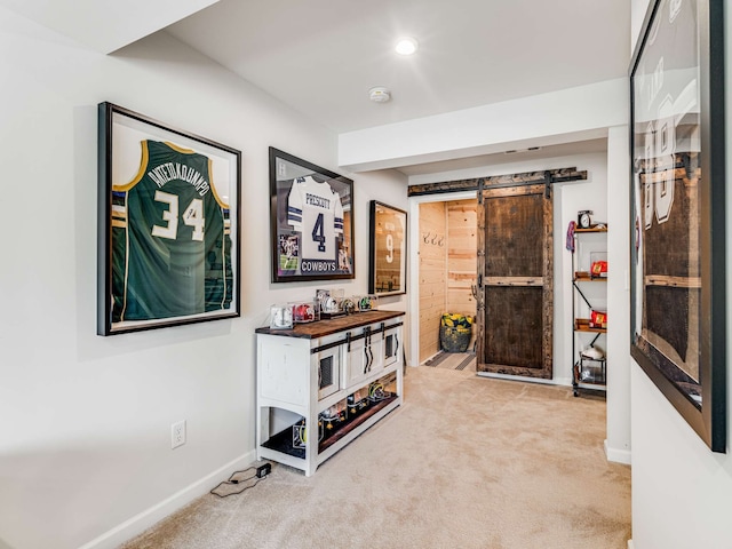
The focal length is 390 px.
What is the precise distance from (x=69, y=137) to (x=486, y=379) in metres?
4.11

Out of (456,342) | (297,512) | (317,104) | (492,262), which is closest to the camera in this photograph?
(297,512)

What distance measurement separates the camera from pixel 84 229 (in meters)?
1.62

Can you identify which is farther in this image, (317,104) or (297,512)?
(317,104)

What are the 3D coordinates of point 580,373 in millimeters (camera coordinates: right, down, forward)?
(2143, 989, 3865)

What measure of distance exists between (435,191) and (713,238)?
4.16 m

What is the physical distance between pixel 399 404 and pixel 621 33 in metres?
2.96

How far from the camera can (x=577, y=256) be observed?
13.2 feet

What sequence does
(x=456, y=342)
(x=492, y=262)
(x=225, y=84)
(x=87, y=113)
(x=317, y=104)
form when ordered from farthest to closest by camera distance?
(x=456, y=342), (x=492, y=262), (x=317, y=104), (x=225, y=84), (x=87, y=113)

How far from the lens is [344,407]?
2.88 m

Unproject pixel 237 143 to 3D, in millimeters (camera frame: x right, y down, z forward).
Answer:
(-789, -803, 2373)

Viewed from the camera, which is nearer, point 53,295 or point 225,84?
point 53,295

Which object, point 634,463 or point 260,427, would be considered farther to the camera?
point 260,427

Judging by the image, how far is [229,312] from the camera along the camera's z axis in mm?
2264

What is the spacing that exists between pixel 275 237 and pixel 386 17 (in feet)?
4.69

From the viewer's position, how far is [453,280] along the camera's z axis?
20.2 feet

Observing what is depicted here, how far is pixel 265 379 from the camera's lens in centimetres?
247

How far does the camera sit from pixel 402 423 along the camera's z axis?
3045 mm

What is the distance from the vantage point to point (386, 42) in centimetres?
202

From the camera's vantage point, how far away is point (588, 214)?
12.6 feet

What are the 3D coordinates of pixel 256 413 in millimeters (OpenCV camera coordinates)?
(-708, 900, 2506)

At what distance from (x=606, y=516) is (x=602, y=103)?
238cm

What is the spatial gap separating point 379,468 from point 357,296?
1540 millimetres
